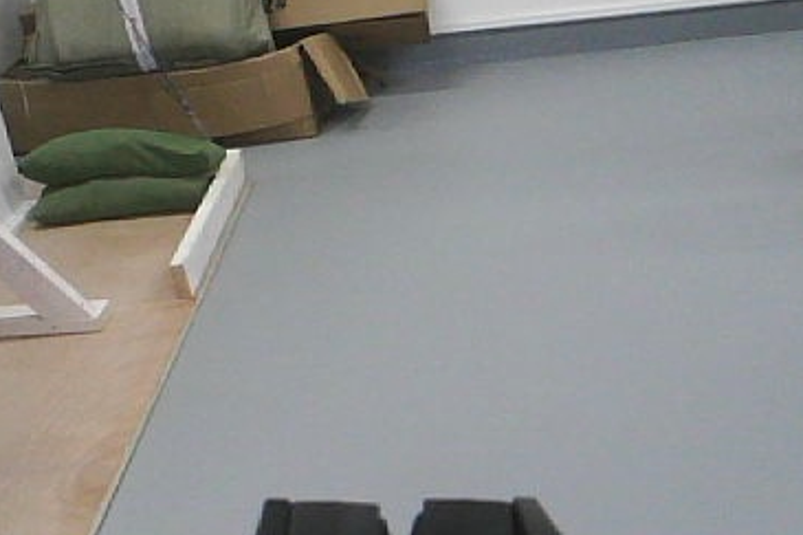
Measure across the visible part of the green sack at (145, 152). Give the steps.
Real size ≈ 47.3 cm
Opposite edges: (18, 162), (218, 147)
Apparent size = √((218 − 18)² + (162 − 147)²) = 201 px
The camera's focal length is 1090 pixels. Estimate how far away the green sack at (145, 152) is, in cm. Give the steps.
Distance from the camera = focal length × real size ÷ apparent size = 1090 × 47.3 ÷ 201 = 256.5 cm
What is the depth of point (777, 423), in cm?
164.0
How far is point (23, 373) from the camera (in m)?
2.02
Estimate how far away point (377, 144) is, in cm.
293.1
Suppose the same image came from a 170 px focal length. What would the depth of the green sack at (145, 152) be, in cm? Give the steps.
Distance from the camera = focal length × real size ÷ apparent size = 170 × 47.3 ÷ 201 = 40.0 cm
